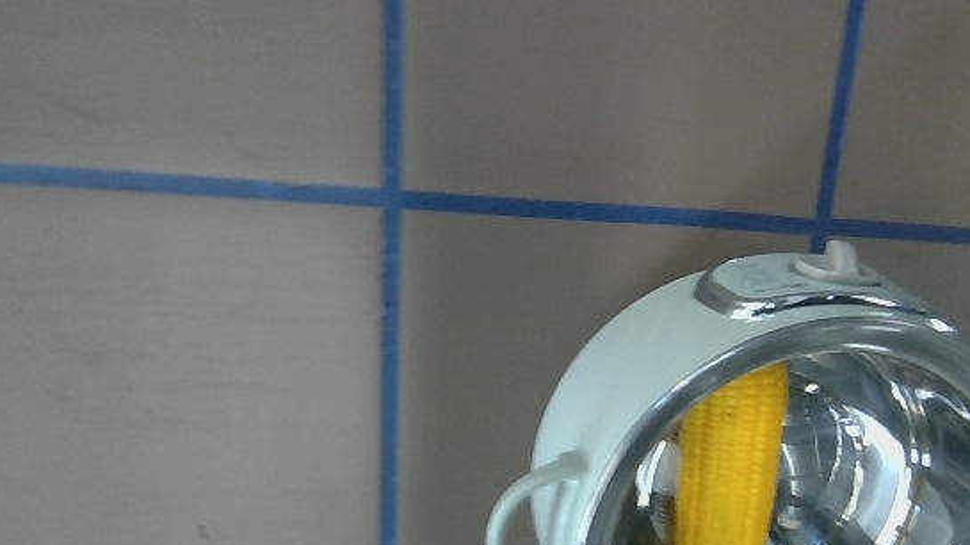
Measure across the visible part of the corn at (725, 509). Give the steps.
Physical size ~ 4.7 cm
Endpoints: (677, 504), (770, 515)
Size in pixels = sqrt((770 - 677)**2 + (515 - 504)**2) = 94 px
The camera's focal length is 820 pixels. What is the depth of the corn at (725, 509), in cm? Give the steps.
Depth = focal length * physical size / size in pixels = 820 * 4.7 / 94 = 41.0 cm
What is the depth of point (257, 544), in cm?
47.8
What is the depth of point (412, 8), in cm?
40.6
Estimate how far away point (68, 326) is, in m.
0.425
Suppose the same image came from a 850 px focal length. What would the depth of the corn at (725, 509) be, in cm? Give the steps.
Depth = focal length * physical size / size in pixels = 850 * 4.7 / 94 = 42.5 cm
